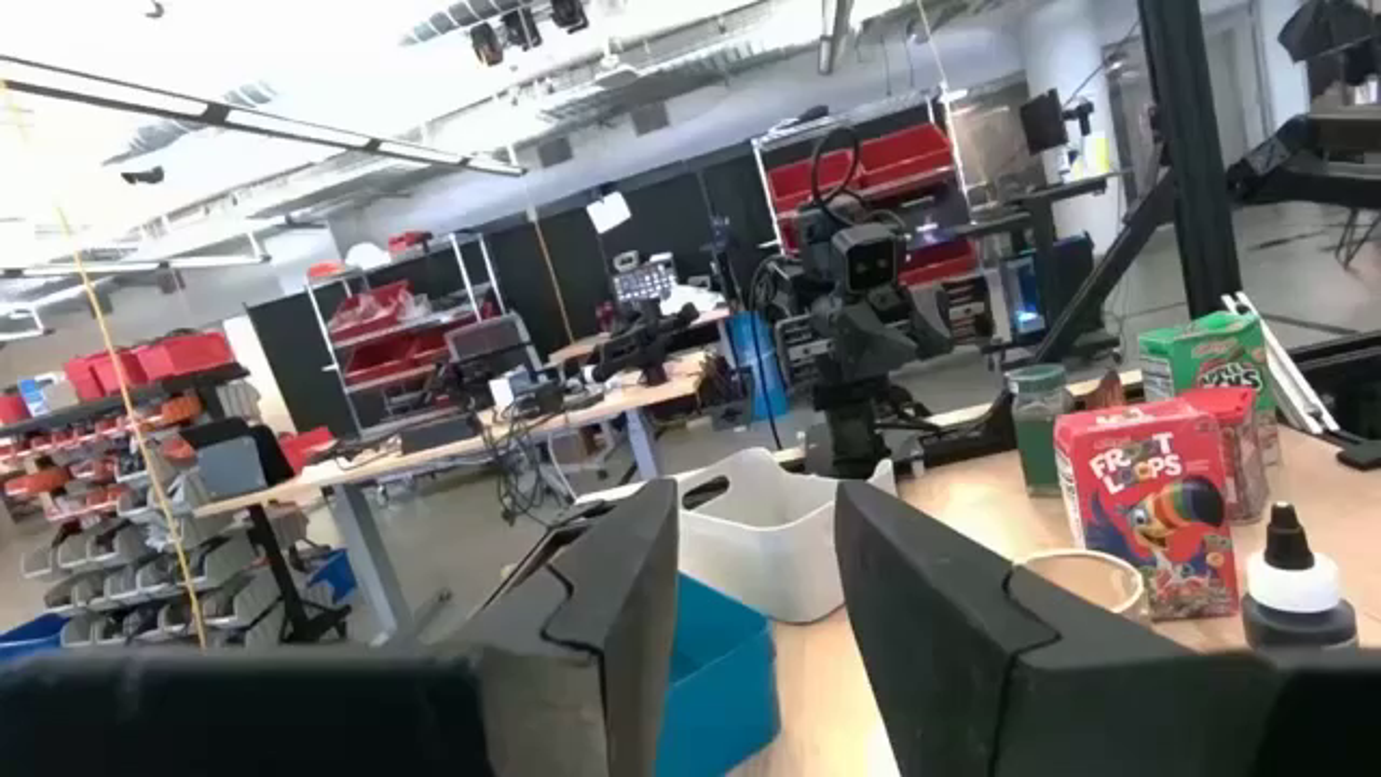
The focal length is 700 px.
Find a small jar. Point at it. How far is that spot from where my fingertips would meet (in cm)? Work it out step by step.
Where the fingertips would meet: pixel (761, 517), depth ≈ 11.0 cm
Small jar: pixel (1043, 400), depth ≈ 57.9 cm
Forward = object depth - fingertip depth = 57.9 - 11.0 = 46.9 cm
Right of the fingertips ≈ 27.9 cm
Down from the fingertips ≈ -1.5 cm
Distance = √(forward² + right² + down²) = √(46.9² + 27.9² + (-1.5)²) = 54.6 cm
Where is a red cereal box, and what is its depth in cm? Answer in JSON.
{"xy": [1138, 454], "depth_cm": 40.0}
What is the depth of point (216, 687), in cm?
3.5
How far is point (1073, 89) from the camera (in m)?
4.160
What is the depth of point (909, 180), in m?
4.273
